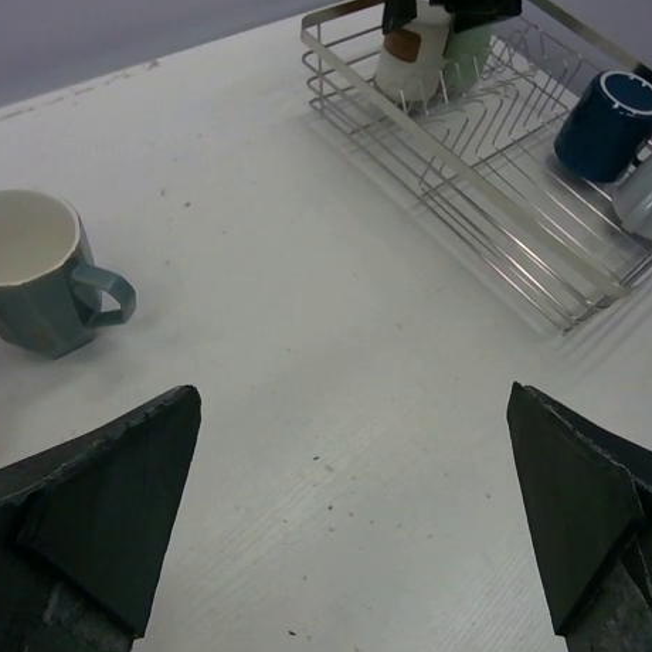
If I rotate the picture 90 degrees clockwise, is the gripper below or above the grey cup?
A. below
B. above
A
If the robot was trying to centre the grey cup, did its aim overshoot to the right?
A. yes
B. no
A
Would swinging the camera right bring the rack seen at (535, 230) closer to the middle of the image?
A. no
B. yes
B
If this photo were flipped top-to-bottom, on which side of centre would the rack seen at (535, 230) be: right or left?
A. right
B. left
A
